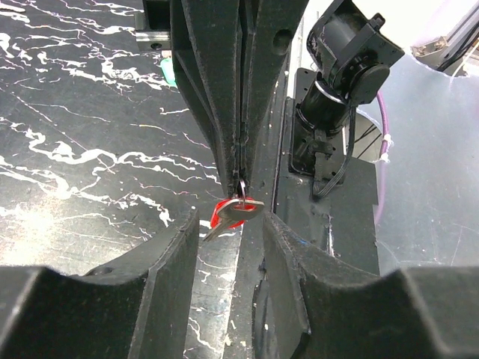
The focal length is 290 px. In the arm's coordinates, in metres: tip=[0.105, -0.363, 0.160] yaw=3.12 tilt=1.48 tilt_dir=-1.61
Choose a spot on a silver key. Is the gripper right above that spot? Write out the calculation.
Silver key: pixel (233, 212)
Spot straight below the gripper: (199, 289)
Offset right in the picture ~ 0.003 m
Offset up in the picture ~ 0.007 m
Picture right, in the arm's axes = (cos(yaw), sin(yaw)) = (cos(3.12), sin(3.12)) = (-1.000, 0.022)
Picture up, in the arm's axes = (-sin(yaw), cos(yaw)) = (-0.022, -1.000)
Move = offset right * picture right + offset up * picture up = 0.003 * (-1.000, 0.022) + 0.007 * (-0.022, -1.000) = (-0.003, -0.007) m
Target = tip + move = (0.105, -0.363) + (-0.003, -0.007) = (0.102, -0.370) m
Distance to move = sqrt((-0.003)**2 + (-0.007)**2) = 0.008 m
Lined up (within 0.02 m)? 0.008 < 0.02, so yes
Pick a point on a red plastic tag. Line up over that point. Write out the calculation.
Red plastic tag: pixel (215, 218)
Spot straight below the gripper: (199, 289)
Offset right in the picture ~ -0.005 m (as if seen from straight overhead; perspective puts the point's pixel right of the landing spot)
Offset up in the picture ~ 0.009 m
Picture right, in the arm's axes = (cos(yaw), sin(yaw)) = (cos(3.12), sin(3.12)) = (-1.000, 0.022)
Picture up, in the arm's axes = (-sin(yaw), cos(yaw)) = (-0.022, -1.000)
Move = offset right * picture right + offset up * picture up = -0.005 * (-1.000, 0.022) + 0.009 * (-0.022, -1.000) = (0.005, -0.009) m
Target = tip + move = (0.105, -0.363) + (0.005, -0.009) = (0.110, -0.372) m
Distance to move = sqrt(0.005**2 + (-0.009)**2) = 0.010 m
Lined up to begin with (within 0.02 m)? 0.010 < 0.02, so yes
